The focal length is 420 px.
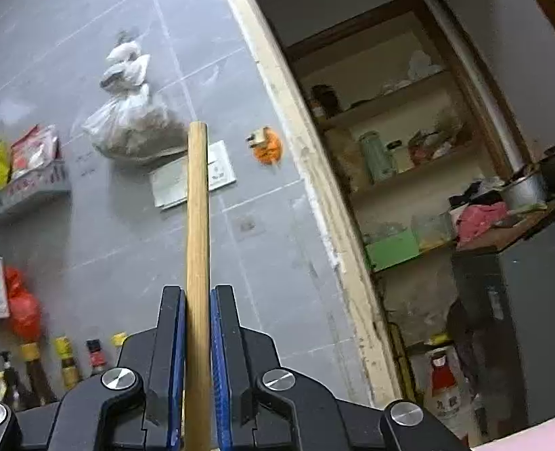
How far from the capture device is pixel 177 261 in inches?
31.63

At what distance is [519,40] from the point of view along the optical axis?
48.34 inches

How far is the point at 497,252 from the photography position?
1.014 m

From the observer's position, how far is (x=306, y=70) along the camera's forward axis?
215.2cm

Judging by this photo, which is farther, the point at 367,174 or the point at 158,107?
the point at 367,174

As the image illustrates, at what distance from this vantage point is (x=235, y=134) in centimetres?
79.3

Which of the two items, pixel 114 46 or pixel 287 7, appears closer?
pixel 114 46

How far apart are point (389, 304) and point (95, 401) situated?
1995 millimetres

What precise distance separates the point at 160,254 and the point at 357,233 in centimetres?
39.9

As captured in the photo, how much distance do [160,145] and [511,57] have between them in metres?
1.407

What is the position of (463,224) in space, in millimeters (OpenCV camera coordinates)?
(817, 10, 1693)

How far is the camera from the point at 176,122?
2.579ft

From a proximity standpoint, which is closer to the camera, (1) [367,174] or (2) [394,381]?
(2) [394,381]

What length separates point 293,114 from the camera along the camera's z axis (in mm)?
777

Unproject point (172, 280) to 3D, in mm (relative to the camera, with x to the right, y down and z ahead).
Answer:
(-205, 110, 803)

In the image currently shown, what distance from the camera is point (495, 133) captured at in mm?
1770

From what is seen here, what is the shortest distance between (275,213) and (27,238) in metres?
0.633

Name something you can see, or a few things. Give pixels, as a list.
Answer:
- browner stick (197,225)
